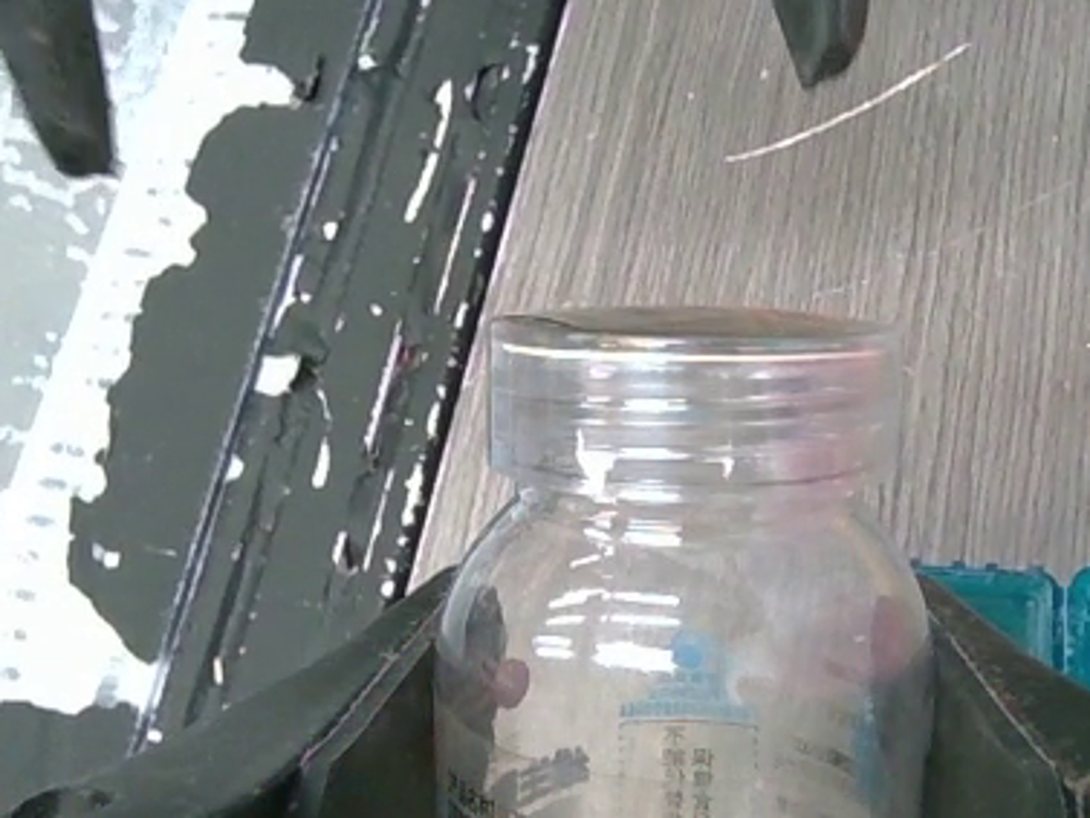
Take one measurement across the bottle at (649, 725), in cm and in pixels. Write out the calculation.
True size ≈ 4.6 cm
Edges: (438, 725), (929, 725)
Size in the image = 929 - 438 = 491 px
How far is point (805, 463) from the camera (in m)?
0.096
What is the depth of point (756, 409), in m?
0.093
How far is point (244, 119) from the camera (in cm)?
36.1
